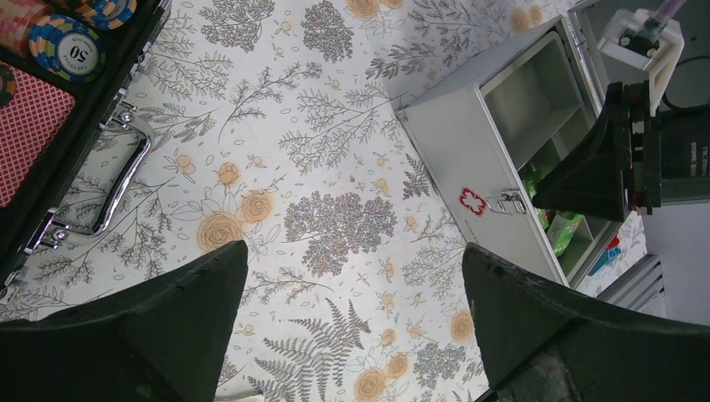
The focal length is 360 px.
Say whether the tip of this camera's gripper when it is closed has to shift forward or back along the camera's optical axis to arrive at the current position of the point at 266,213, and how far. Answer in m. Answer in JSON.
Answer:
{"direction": "forward", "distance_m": 0.196}

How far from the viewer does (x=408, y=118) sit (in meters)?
0.400

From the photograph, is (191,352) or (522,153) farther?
(522,153)

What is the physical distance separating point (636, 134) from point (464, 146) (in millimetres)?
137

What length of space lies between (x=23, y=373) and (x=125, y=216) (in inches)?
10.77

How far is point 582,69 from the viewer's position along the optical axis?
15.05 inches

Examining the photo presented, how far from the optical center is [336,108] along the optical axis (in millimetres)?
378

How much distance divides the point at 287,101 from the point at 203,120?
0.268 ft

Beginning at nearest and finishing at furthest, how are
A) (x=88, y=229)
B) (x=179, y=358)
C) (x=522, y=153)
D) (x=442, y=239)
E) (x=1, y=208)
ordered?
(x=179, y=358) < (x=1, y=208) < (x=88, y=229) < (x=522, y=153) < (x=442, y=239)

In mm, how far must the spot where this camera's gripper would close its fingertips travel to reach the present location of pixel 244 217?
213

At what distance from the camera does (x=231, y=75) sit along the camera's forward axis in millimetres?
328

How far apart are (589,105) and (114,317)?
0.466 m

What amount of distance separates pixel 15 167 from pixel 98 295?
109mm

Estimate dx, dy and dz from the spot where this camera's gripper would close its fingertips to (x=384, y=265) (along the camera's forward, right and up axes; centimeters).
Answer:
(26.1, 3.4, -5.0)

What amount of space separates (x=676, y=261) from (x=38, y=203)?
0.973 m

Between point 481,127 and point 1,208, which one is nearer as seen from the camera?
point 1,208

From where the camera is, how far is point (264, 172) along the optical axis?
1.127ft

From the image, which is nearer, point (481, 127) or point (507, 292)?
point (507, 292)

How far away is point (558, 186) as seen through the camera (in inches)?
13.24

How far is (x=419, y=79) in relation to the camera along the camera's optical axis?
0.430 metres

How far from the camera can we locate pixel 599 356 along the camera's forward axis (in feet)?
0.212

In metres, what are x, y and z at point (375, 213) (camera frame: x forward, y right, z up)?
(0.403, 0.021, -0.010)

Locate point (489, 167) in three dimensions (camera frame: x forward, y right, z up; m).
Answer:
(0.350, 0.129, 0.037)

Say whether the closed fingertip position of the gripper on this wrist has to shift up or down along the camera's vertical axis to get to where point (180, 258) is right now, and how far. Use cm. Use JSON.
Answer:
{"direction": "down", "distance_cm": 2.8}

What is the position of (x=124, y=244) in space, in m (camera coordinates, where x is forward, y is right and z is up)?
(0.290, -0.189, -0.032)

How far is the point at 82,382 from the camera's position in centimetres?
6.2

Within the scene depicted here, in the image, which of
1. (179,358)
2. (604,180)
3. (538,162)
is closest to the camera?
(179,358)
